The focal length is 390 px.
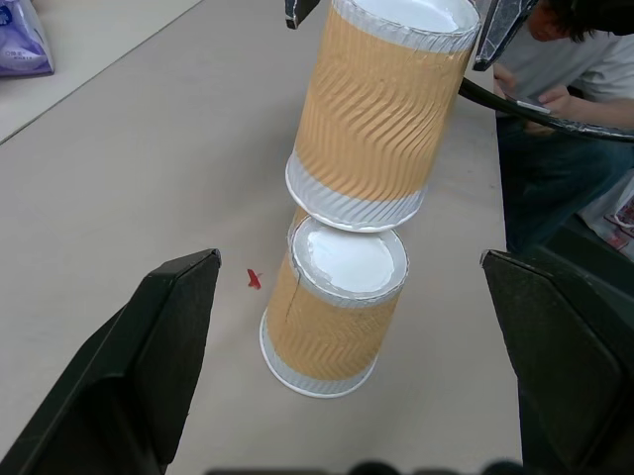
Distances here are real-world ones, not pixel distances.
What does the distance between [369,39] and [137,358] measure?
112mm

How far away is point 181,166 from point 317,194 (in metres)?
0.17

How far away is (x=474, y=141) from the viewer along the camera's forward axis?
386 mm

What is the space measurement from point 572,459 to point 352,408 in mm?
148

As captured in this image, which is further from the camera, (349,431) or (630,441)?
(349,431)

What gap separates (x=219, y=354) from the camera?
212mm

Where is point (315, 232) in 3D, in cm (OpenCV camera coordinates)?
(0.0, -0.3, 17.5)

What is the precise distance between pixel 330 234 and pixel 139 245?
13.9 cm

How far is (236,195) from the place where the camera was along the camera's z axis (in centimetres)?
28.8

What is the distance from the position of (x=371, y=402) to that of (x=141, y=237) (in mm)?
174

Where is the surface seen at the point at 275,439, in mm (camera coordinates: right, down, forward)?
(-19, 98, 188)

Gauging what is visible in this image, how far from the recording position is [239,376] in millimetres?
206

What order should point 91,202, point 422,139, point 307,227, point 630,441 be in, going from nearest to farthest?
1. point 630,441
2. point 422,139
3. point 307,227
4. point 91,202

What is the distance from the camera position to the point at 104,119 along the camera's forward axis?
0.32 m

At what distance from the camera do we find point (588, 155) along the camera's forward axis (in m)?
0.92

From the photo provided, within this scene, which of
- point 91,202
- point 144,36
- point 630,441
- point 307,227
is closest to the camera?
point 630,441

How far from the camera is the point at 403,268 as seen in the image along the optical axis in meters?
0.17

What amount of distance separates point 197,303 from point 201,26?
460 millimetres

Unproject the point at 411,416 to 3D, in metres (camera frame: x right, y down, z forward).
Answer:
(0.051, 0.094, 0.204)

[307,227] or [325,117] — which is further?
[307,227]

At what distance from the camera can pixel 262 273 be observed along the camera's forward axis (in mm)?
249

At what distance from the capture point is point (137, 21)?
1.418 feet

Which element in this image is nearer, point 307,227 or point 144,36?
point 307,227
